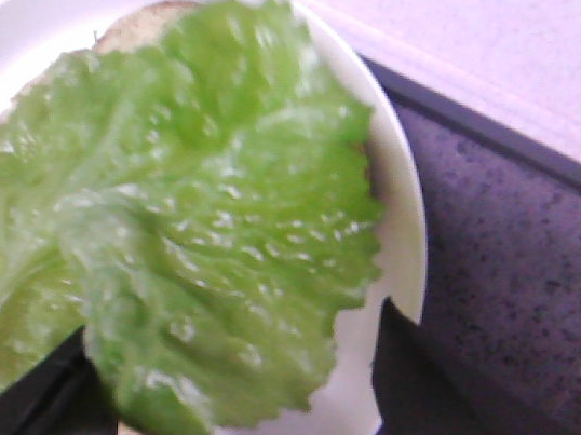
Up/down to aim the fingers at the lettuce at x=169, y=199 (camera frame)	Up.
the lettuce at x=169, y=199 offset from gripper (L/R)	Left 1.7 cm.
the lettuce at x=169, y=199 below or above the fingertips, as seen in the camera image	Above.
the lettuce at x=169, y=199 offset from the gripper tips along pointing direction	1.1 cm.
